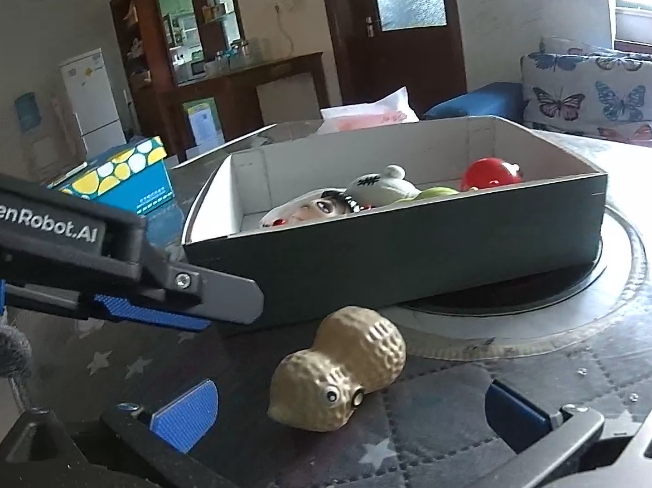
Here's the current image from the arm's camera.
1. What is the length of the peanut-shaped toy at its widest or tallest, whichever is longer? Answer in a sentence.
Measured end to end, the peanut-shaped toy is approximately 2.7 inches.
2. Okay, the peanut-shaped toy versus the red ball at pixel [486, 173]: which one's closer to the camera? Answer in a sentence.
Looking at the peanut-shaped toy and the red ball at pixel [486, 173], the camera sits closer to the peanut-shaped toy.
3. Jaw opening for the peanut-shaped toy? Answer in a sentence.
Edge to edge, the peanut-shaped toy spans 1.4 inches.
